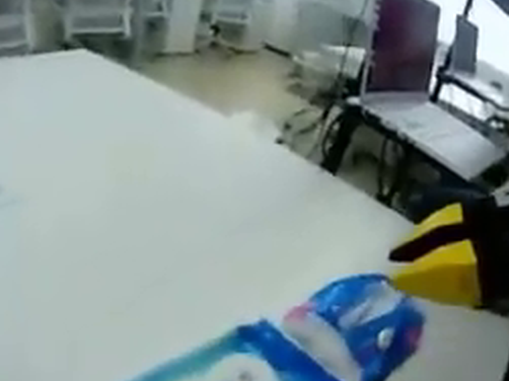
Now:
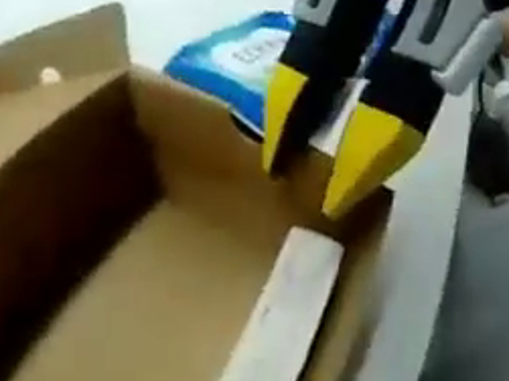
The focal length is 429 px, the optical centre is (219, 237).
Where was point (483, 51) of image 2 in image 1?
moved
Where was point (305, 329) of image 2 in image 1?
out of view
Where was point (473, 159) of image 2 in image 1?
out of view
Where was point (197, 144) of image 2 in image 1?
out of view
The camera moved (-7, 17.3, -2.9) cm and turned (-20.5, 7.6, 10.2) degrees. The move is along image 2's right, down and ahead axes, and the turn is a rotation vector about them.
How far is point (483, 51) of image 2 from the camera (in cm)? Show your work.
In image 1: it moved, so can't triangulate
Depth by eye: about 11.8 cm
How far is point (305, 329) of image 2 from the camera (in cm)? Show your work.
In image 1: out of view, so can't triangulate
Depth by eye: about 17.0 cm
